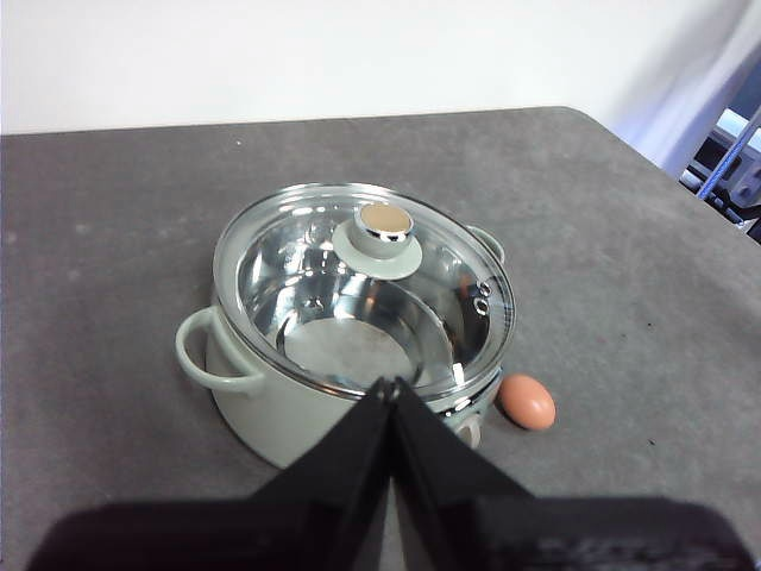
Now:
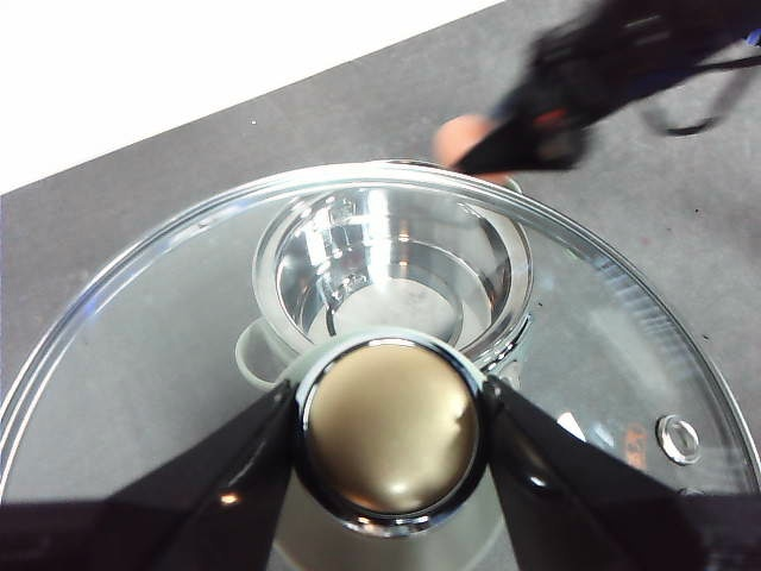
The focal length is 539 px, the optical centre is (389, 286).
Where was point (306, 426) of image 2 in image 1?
moved
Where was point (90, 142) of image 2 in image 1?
[62, 114]
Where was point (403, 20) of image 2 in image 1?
[403, 98]
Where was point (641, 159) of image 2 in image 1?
[602, 268]
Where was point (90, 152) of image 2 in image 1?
[58, 125]
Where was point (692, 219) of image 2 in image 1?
[645, 331]
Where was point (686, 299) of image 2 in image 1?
[635, 402]
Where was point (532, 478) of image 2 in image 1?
on the gripper
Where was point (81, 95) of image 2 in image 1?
[69, 64]
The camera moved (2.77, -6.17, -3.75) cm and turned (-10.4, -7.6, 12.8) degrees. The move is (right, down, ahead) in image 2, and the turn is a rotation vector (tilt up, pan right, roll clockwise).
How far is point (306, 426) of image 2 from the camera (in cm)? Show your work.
Match in image 1: it moved, so can't triangulate
Depth by eye ≈ 11.2 cm
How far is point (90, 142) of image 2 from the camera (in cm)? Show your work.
Match in image 1: (62, 114)
Lens distortion: small
Corrected for the turn = (62, 114) rotated by (10.4, 7.6, -12.8) degrees = (97, 88)
Disparity in y = 88 - 142 = -54 px
Pixels from centre = 88 - 286 = -198 px
Depth = (focal length * move down - pixels from centre * move ahead) / disparity = (539 * (-6.17) - (-198) * (-3.75)) / (-54) = (-3325.63 - 742.5) / (-54) = -4068.13 / (-54) = 75.3 cm
